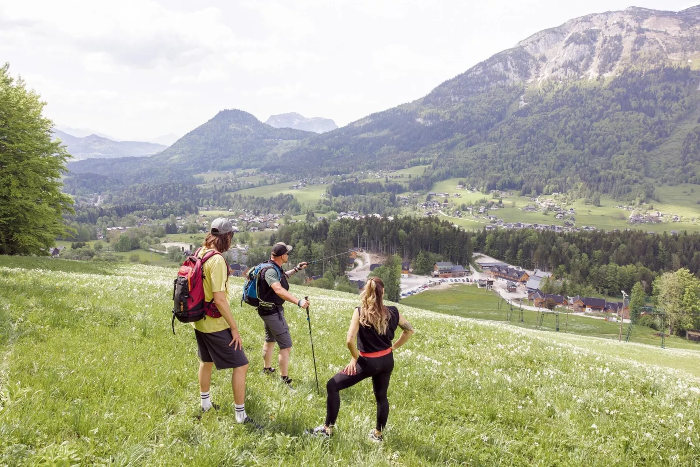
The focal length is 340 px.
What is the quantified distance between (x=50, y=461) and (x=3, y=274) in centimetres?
1543

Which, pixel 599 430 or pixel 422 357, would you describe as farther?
pixel 422 357

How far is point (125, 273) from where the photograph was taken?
107ft

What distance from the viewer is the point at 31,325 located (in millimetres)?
8008

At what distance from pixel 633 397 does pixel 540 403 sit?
2.69 m

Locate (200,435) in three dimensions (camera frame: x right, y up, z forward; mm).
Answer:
(-2243, -3027, 5164)

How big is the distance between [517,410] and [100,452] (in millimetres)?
7764

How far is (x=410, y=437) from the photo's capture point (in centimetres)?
624

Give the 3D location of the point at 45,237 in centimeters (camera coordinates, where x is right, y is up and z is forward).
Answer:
(-3194, -39, 3616)

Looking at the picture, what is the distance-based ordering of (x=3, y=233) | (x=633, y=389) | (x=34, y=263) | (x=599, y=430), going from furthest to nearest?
1. (x=3, y=233)
2. (x=34, y=263)
3. (x=633, y=389)
4. (x=599, y=430)

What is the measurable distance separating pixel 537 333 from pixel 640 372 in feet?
70.1

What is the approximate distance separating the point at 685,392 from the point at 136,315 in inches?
603

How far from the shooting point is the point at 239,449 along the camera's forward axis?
505 cm

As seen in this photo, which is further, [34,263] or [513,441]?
[34,263]

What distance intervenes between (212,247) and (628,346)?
136 ft

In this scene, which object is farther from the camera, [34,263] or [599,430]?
[34,263]

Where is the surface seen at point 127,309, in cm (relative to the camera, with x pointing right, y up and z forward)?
(-685, -233, 1062)

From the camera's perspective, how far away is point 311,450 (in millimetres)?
5242

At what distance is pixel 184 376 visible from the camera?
6938 mm

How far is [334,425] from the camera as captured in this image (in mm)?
6027

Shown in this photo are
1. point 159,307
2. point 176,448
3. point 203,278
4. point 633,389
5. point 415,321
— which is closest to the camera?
point 176,448

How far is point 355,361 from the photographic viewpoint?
6227mm

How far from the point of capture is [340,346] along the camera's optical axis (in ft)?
36.5
